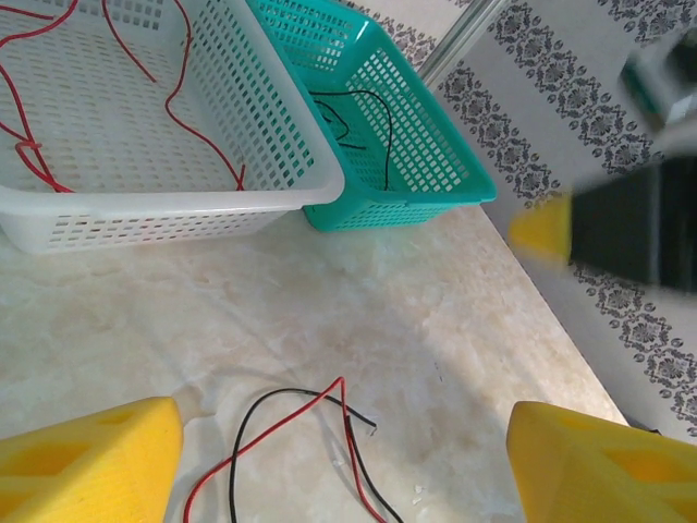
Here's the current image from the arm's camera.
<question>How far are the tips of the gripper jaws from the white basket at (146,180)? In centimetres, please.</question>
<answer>34.7</answer>
